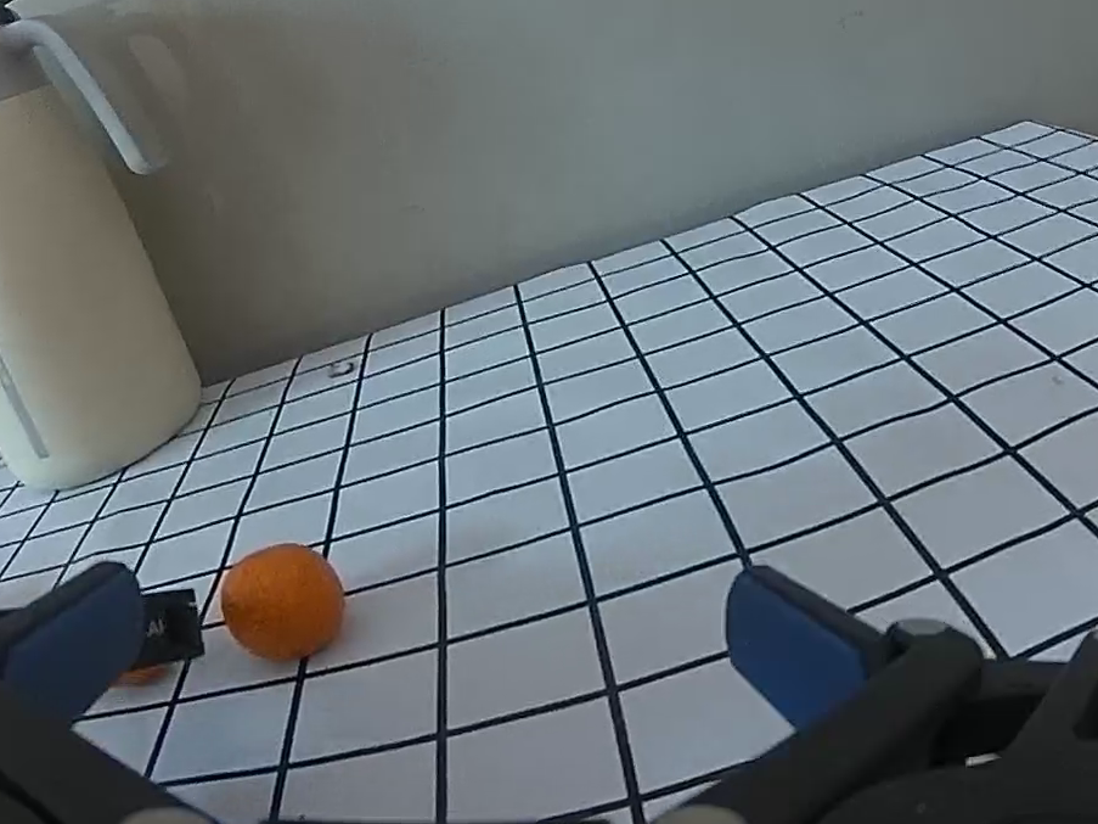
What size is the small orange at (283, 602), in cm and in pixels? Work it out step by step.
Actual size ≈ 3.9 cm
Edges: (229, 630), (337, 576)
Apparent size = sqrt((337 - 229)^2 + (630 - 576)^2) = 121 px
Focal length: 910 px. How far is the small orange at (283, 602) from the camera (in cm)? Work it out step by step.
Depth = focal length * actual size / apparent size = 910 * 3.9 / 121 = 29.3 cm
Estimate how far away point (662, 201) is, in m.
0.551
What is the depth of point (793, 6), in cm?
50.7
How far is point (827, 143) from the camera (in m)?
0.536
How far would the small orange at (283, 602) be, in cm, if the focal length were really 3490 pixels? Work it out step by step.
Depth = focal length * actual size / apparent size = 3490 * 3.9 / 121 = 112.5 cm
